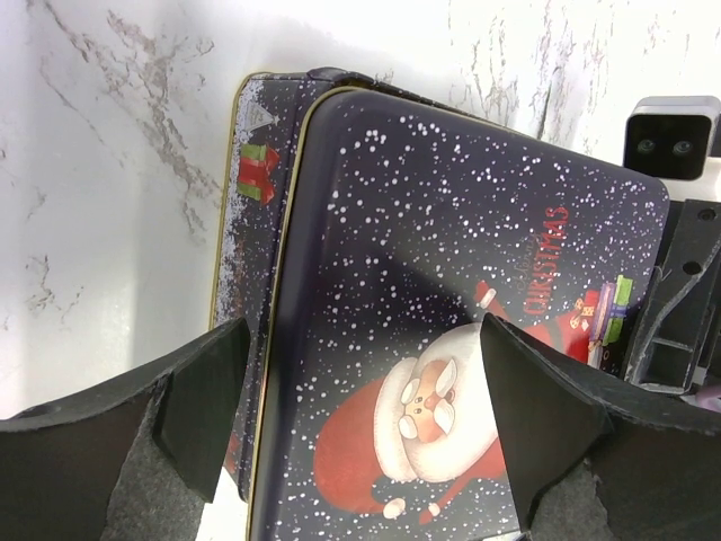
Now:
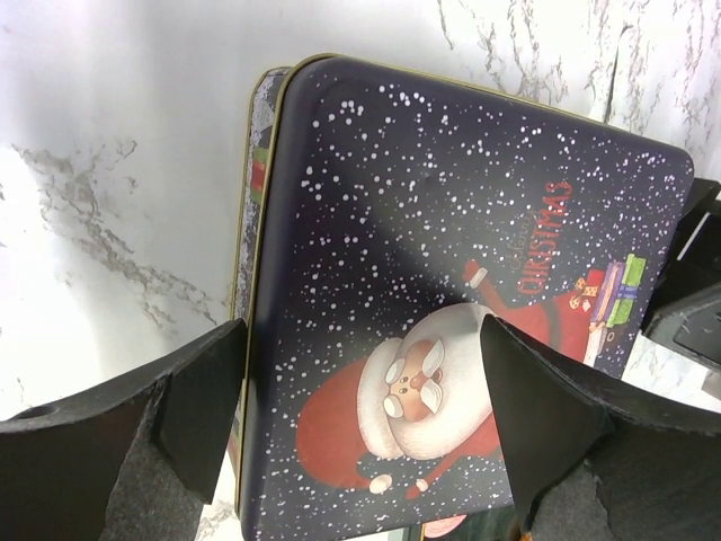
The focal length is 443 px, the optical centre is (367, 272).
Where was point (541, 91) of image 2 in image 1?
[502, 99]
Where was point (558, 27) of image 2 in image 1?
[518, 52]
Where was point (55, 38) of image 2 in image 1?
out of view
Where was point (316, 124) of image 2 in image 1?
moved
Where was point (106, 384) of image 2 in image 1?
on the gripper
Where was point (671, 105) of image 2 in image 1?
[577, 137]
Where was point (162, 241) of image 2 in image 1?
[214, 145]
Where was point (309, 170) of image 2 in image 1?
moved
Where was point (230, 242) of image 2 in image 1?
hidden
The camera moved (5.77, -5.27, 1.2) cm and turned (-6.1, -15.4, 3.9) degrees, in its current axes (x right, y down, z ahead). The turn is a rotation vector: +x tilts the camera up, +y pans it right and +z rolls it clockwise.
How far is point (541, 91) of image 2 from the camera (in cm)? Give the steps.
Same point in image 1: (502, 99)
Lens distortion: small
Without the rotation = (502, 99) rotated by (6.1, 15.4, -3.9) degrees = (643, -1)
Disparity in x = 643 − 541 = 102 px
Pixels from centre = 643 − 367 = 276 px
Depth = (focal length × move right − pixels from centre × move ahead) / disparity = (443 × 5.77 − 276 × 1.2) / 102 = (2556.11 − 331.2) / 102 = 2224.91 / 102 = 21.8 cm
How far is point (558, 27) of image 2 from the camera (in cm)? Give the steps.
Same point in image 1: (518, 52)
Lens distortion: small
Without the rotation = (518, 52) rotated by (6.1, 15.4, -3.9) degrees = (664, -66)
Disparity in x = 664 − 558 = 106 px
Pixels from centre = 664 − 367 = 297 px
Depth = (focal length × move right − pixels from centre × move ahead) / disparity = (443 × 5.77 − 297 × 1.2) / 106 = (2556.11 − 356.4) / 106 = 2199.71 / 106 = 20.8 cm
